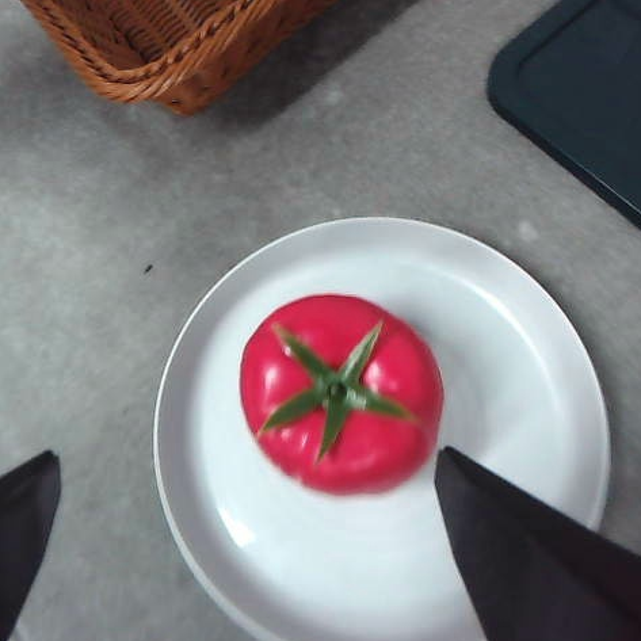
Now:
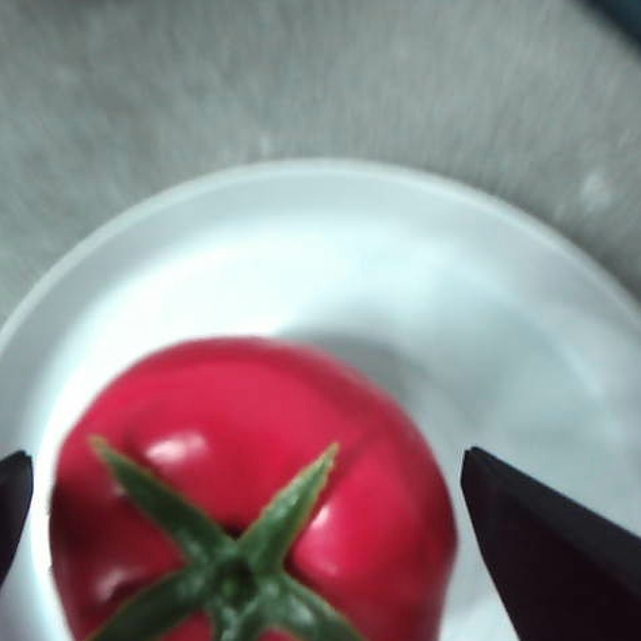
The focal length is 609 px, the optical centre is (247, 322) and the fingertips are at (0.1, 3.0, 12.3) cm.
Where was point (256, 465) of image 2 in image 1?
[344, 340]
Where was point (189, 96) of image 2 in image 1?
[291, 187]
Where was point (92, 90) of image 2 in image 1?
[234, 185]
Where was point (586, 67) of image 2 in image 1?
[520, 165]
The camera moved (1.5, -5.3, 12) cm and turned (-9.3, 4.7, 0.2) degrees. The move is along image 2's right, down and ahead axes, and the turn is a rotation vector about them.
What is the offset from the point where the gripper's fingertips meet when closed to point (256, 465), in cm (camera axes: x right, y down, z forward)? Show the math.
In image 1: (344, 340)
Lens distortion: small
Without the rotation = (344, 340) rotated by (9.3, -4.7, -0.2) degrees = (294, 241)
Shift in y = 241 - 465 = -224 px
Pixels from centre = 241 - 322 = -81 px
Depth = (focal length × move down - pixels from centre × move ahead) / shift = (609 × (-5.3) - (-81) × 12) / (-224) = (-3227.7 - (-972)) / (-224) = -2255.7 / (-224) = 10.1 cm
Right of the camera = (x - centre x) × depth / focal length = (256 - 247) × 10.1 / 609 = 0.1 cm
Down from the camera = (y - centre y) × depth / focal length = (465 - 322) × 10.1 / 609 = 2.4 cm
Offset = (right, down, depth) - fingertips = (0.1, 2.4, 10.1) - (0.1, 3.0, 12.3) = (0.0, -0.6, -2.2) cm
Is that point where the fingertips would close? maybe
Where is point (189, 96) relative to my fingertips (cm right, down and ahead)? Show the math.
In image 1: (291, 187)
Lens distortion: small
Without the rotation = (291, 187) rotated by (9.3, -4.7, -0.2) degrees = (241, 79)
Shift in x = 241 - 189 = 52 px
Pixels from centre = 241 - 247 = -6 px
Depth = (focal length × move right - pixels from centre × move ahead) / shift = (609 × 1.5 - (-6) × 12) / 52 = (913.5 - (-72)) / 52 = 985.5 / 52 = 19.0 cm
Right of the camera = (x - centre x) × depth / focal length = (189 - 247) × 19.0 / 609 = -1.8 cm
Down from the camera = (y - centre y) × depth / focal length = (96 - 322) × 19.0 / 609 = -7.1 cm
Offset = (right, down, depth) - fingertips = (-1.8, -7.1, 19.0) - (0.1, 3.0, 12.3) = (-1.9, -10.1, 6.7) cm
Is that point where the fingertips would close? no
